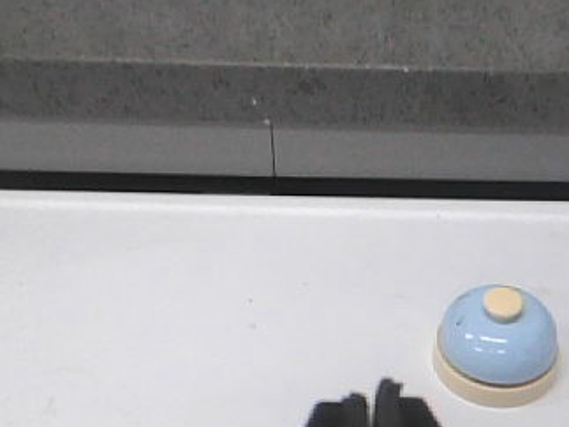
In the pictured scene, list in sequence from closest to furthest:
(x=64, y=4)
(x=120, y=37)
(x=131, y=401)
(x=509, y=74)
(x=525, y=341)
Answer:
(x=525, y=341) → (x=131, y=401) → (x=509, y=74) → (x=120, y=37) → (x=64, y=4)

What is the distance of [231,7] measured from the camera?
21.74 inches

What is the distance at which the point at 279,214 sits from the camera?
539 millimetres

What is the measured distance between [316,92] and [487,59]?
0.099m

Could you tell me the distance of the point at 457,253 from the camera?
0.502 metres

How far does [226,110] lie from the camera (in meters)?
0.511

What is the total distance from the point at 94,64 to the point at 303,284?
170 millimetres

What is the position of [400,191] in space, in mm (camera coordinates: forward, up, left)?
(555, 14, -75)

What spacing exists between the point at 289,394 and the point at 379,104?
0.176 m

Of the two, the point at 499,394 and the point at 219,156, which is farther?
the point at 219,156

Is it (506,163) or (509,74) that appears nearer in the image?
(509,74)

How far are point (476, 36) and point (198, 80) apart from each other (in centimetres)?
16.5

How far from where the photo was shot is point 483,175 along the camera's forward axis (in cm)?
54.2

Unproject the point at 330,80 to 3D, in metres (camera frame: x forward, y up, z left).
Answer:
(0.492, 0.075, -0.026)

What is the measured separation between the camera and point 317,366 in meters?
0.439

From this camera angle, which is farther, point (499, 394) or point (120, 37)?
point (120, 37)

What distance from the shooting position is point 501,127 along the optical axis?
0.504 metres

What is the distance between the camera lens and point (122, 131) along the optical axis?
542 millimetres

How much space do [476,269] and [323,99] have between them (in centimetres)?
13.2

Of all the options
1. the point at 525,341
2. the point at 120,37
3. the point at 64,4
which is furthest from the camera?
the point at 64,4

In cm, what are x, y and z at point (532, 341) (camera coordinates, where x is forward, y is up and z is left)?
(40.3, -6.1, -11.9)

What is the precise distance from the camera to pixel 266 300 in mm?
479

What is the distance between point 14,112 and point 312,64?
17.8 cm
